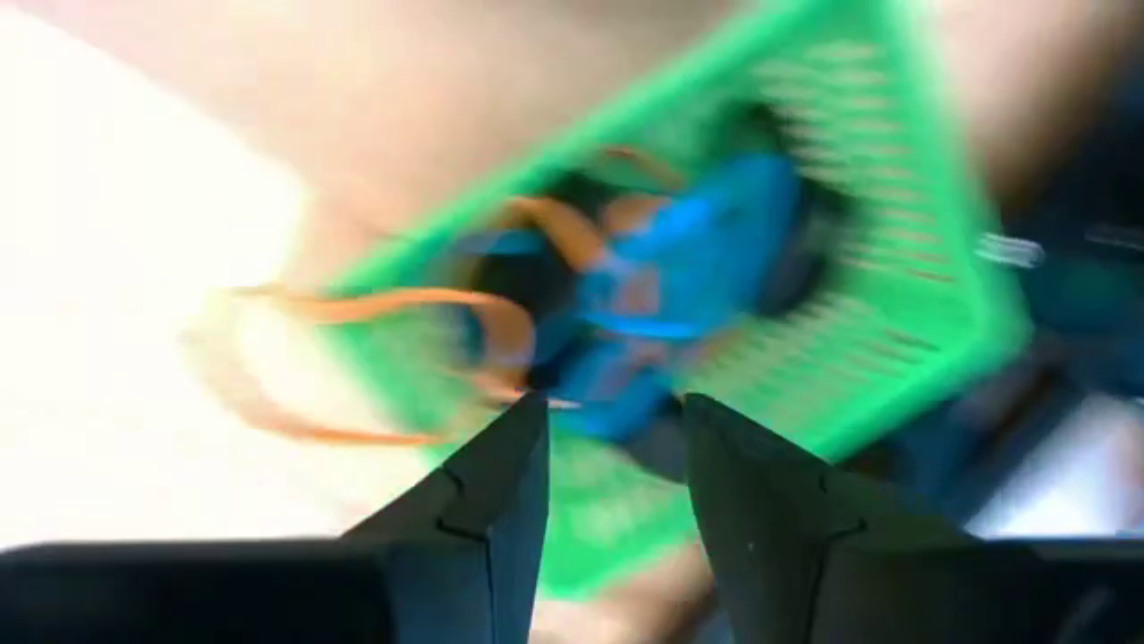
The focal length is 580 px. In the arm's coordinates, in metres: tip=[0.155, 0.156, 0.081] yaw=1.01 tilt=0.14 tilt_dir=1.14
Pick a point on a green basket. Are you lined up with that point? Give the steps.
Green basket: at (912, 322)
Going straight down, the gripper lands at: (583, 326)
Error right in the image ≈ 0.102 m
Error up in the image ≈ -0.006 m
Image right, in the arm's axes = (cos(yaw), sin(yaw)) = (cos(1.01), sin(1.01)) = (0.532, 0.847)
Image up, in the arm's axes = (-sin(yaw), cos(yaw)) = (-0.847, 0.532)
Move = error right × image right + error up × image up = 0.102 × (0.532, 0.847) + (-0.006) × (-0.847, 0.532) = (0.059, 0.083) m
New position = tip + move = (0.155, 0.156) + (0.059, 0.083) = (0.214, 0.239) m
Distance to move = √(0.059² + 0.083²) = 0.102 m
Lined up (within 0.02 m)? 0.102 ≥ 0.02, so no
